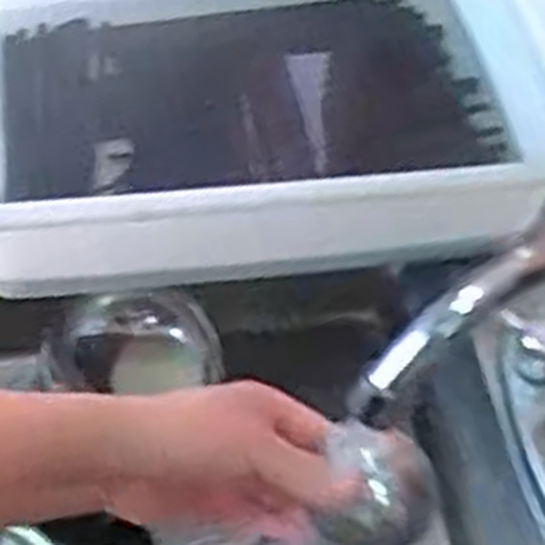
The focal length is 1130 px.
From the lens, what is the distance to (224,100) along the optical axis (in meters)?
0.865

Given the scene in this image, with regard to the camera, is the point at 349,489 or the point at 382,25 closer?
the point at 349,489

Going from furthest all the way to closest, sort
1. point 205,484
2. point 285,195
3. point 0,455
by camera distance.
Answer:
point 285,195 → point 205,484 → point 0,455

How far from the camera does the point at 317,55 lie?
0.862 metres

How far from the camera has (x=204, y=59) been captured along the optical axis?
857 millimetres

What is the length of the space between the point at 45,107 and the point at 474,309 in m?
0.489

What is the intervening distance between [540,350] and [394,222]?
0.112m

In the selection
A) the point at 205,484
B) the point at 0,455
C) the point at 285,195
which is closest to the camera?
the point at 0,455

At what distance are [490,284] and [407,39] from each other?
43.3cm

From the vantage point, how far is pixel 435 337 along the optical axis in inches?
18.25

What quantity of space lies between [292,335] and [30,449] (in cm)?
43.0

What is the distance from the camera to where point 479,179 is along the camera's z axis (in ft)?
2.142

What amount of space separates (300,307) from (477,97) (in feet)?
0.670

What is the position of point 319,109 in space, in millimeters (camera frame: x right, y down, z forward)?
(37, -129, 883)

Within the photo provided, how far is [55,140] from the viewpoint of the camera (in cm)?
85.8

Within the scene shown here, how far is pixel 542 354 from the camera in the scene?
0.660 metres

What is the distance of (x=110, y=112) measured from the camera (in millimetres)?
857

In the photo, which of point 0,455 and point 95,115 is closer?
point 0,455

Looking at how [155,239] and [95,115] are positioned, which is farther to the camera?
[95,115]

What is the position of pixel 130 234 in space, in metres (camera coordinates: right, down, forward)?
(-0.080, -0.022, 0.634)

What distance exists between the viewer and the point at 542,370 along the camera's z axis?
66.7 cm

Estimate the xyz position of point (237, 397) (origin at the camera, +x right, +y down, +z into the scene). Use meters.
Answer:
(-0.017, 0.059, 0.545)

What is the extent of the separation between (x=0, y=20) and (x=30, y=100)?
0.211ft
